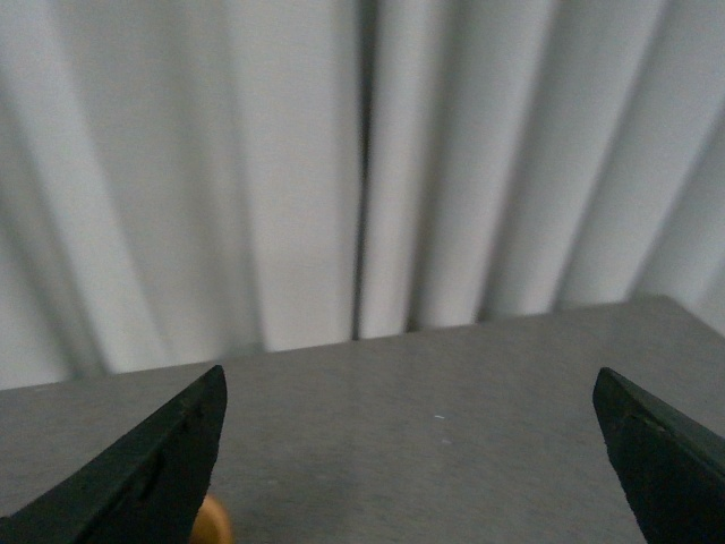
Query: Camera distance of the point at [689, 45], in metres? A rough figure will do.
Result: 0.50 metres or so.
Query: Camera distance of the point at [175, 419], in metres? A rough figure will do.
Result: 0.08 metres or so.
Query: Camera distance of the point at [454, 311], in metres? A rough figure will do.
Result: 0.64 metres or so.
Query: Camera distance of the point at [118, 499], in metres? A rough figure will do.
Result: 0.06 metres or so.
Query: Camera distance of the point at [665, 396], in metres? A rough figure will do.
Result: 0.57 metres or so.
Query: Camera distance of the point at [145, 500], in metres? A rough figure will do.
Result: 0.07 metres or so.
